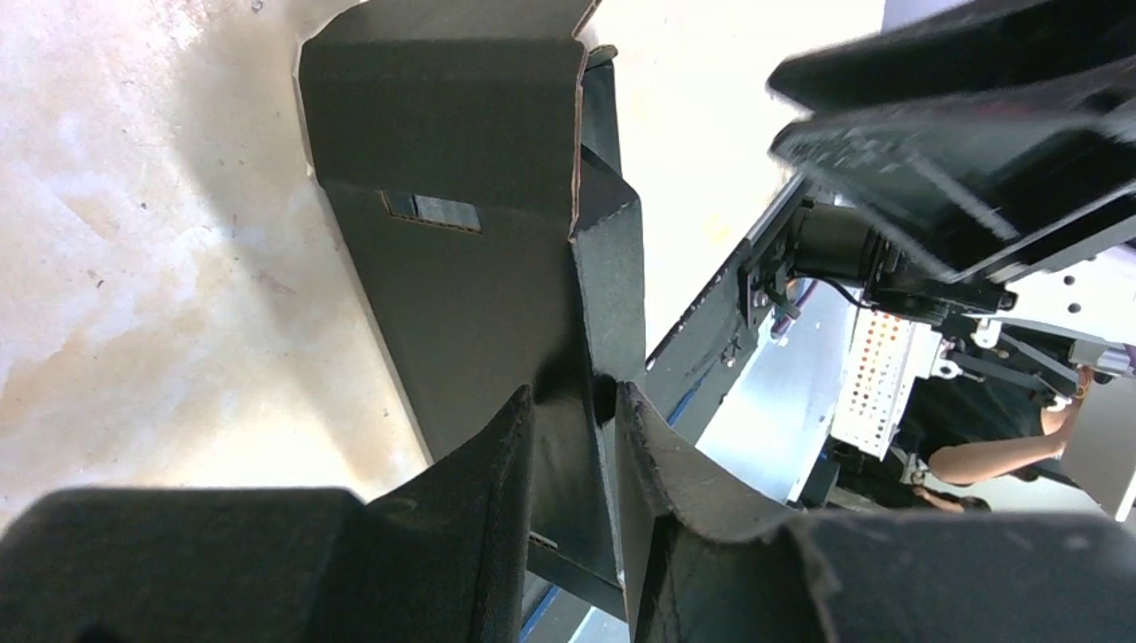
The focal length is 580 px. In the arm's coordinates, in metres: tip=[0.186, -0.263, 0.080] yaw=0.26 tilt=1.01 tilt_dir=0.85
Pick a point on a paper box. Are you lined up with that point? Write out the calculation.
Paper box: at (462, 255)
Going straight down, the gripper lands at: (577, 396)
Gap right in the picture: about -0.018 m
Gap up in the picture: about 0.038 m
Picture right, in the arm's axes = (cos(yaw), sin(yaw)) = (cos(0.26), sin(0.26)) = (0.966, 0.257)
Picture up, in the arm's axes = (-sin(yaw), cos(yaw)) = (-0.257, 0.966)
Move = gap right * picture right + gap up * picture up = -0.018 * (0.966, 0.257) + 0.038 * (-0.257, 0.966) = (-0.027, 0.032) m
Target = tip + move = (0.186, -0.263) + (-0.027, 0.032) = (0.159, -0.231) m
Distance to move = sqrt((-0.027)^2 + 0.032^2) = 0.042 m
Lined up (within 0.02 m)? 0.042 >= 0.02, so no
